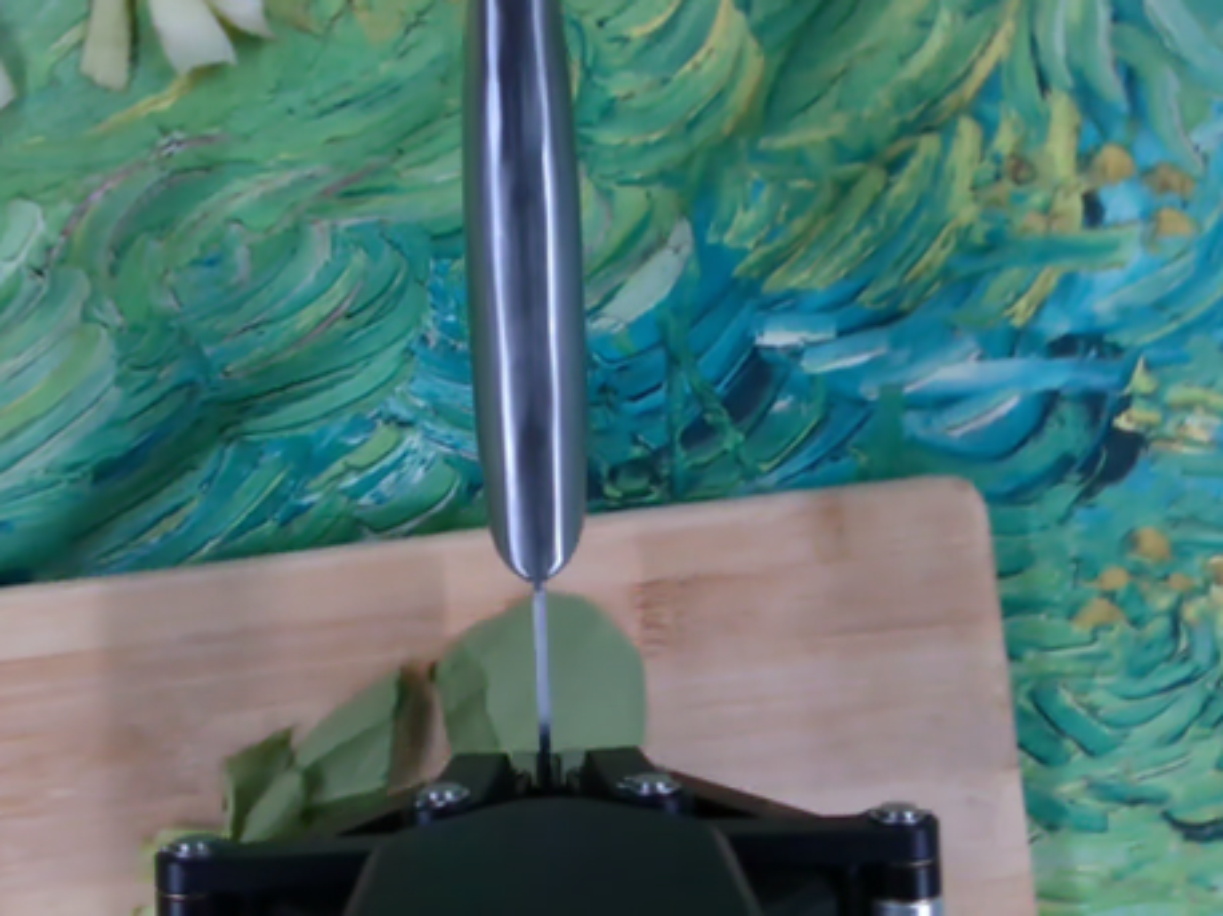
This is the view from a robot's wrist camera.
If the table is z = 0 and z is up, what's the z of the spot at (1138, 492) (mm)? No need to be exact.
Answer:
0 millimetres
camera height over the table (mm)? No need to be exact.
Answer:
321 millimetres
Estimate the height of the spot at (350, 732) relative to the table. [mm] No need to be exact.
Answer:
21 millimetres
